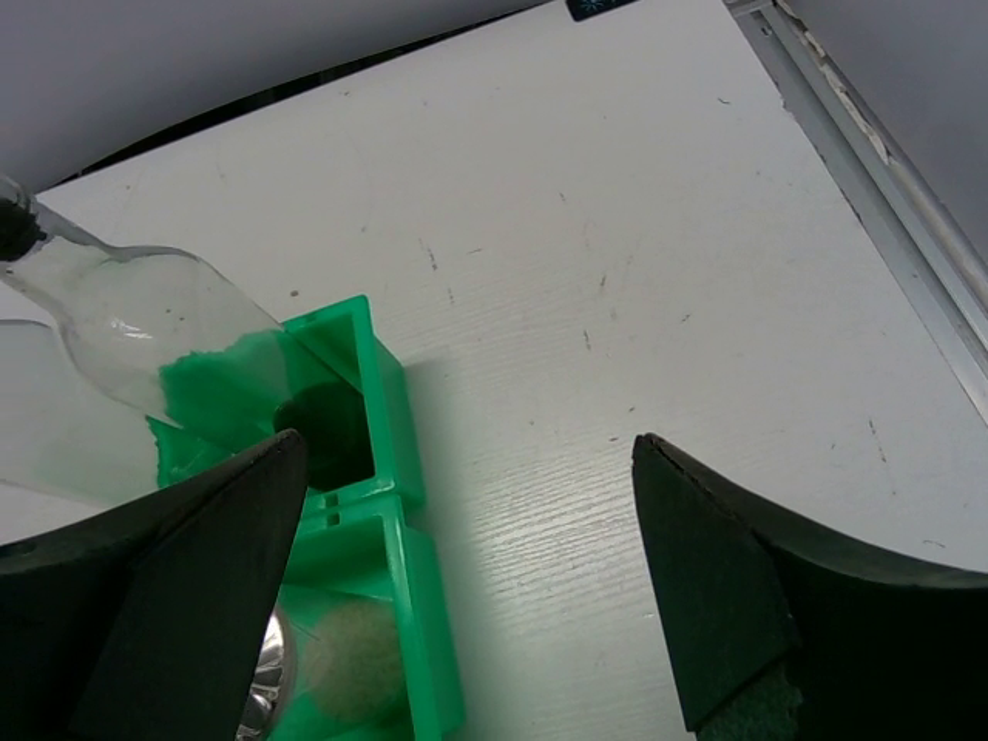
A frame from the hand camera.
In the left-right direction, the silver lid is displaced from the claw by 67 millimeters to the left.
